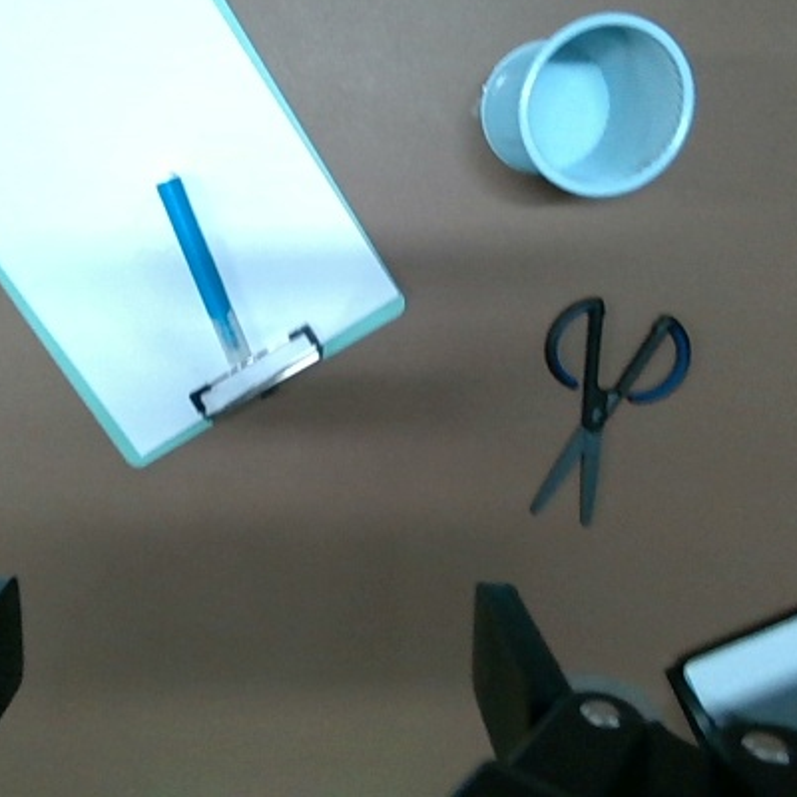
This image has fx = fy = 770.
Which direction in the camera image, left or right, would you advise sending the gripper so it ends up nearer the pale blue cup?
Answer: right
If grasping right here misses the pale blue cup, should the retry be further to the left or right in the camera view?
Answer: right
